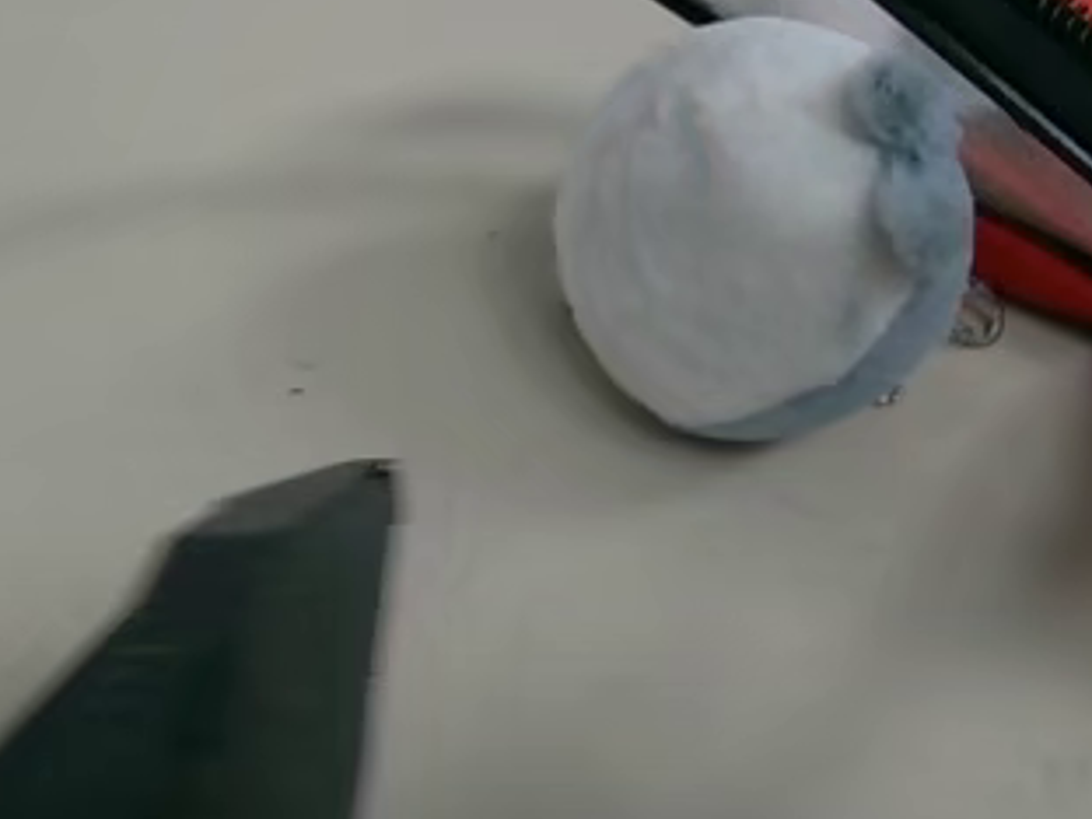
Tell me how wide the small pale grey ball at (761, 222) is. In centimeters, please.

6.5

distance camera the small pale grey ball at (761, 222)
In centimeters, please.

19.3

